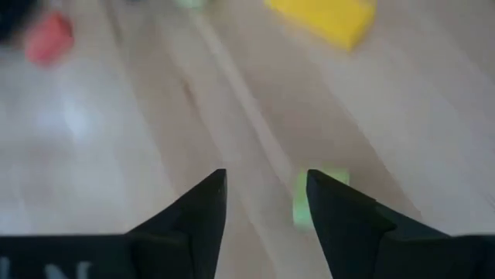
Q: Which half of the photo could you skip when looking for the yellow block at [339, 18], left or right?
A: left
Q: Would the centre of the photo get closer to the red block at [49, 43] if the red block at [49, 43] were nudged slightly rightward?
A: yes
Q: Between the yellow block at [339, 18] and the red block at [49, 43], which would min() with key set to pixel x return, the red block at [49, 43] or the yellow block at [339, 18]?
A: the red block
